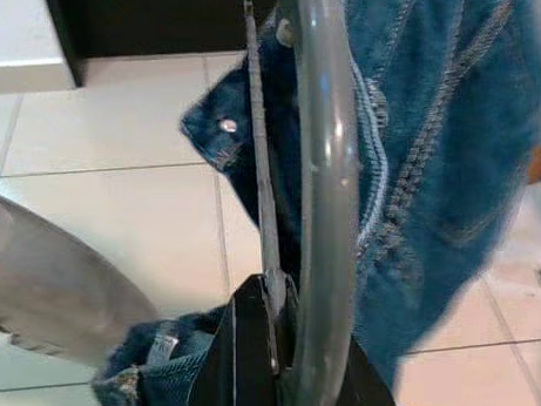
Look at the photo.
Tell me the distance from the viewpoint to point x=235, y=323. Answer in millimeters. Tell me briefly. Roughly 81 mm.
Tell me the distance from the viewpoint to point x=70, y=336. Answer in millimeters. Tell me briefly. Roughly 371 mm.
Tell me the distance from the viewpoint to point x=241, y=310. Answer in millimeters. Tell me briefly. Roughly 84 mm.
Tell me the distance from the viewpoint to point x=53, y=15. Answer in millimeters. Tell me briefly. Roughly 1167 mm.
